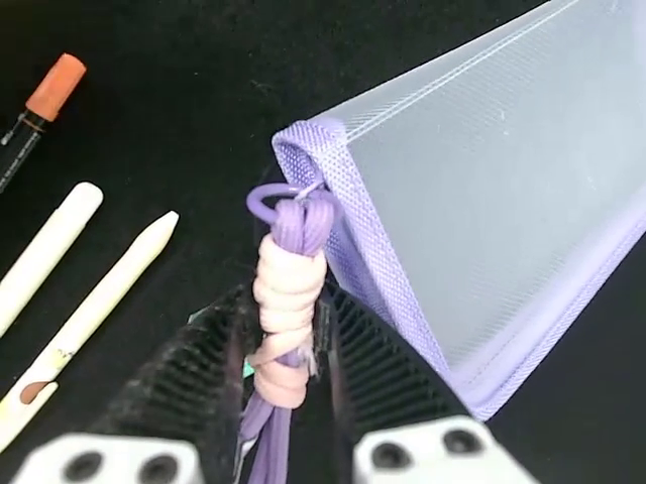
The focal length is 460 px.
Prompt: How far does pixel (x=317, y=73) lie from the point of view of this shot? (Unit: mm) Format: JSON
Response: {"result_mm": 208}

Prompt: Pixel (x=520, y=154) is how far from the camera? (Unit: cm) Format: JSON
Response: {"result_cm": 23.8}

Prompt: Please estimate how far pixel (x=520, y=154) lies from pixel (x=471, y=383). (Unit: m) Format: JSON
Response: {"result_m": 0.123}

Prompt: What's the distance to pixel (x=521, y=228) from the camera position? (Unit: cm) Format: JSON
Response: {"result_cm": 24.6}

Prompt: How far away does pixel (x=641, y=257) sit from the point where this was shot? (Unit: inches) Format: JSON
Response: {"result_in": 10.3}

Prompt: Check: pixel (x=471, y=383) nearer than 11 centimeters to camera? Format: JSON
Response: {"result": false}

